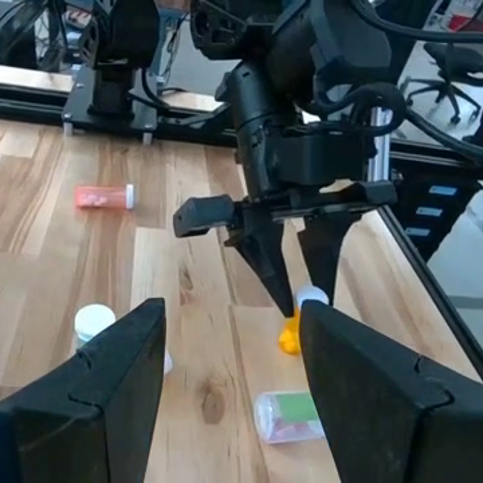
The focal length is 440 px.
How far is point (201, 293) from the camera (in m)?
0.412
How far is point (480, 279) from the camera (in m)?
2.011
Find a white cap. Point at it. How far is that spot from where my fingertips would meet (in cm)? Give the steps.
Where the fingertips would meet: pixel (241, 321), depth ≈ 11.0 cm
White cap: pixel (95, 315), depth ≈ 29.3 cm
Forward = object depth − fingertip depth = 29.3 − 11.0 = 18.3 cm
Right of the fingertips ≈ -8.1 cm
Down from the fingertips ≈ 2.9 cm
Total distance = √(forward² + right² + down²) = √(18.3² + (-8.1)² + 2.9²) = 20.2 cm
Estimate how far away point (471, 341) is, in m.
0.425
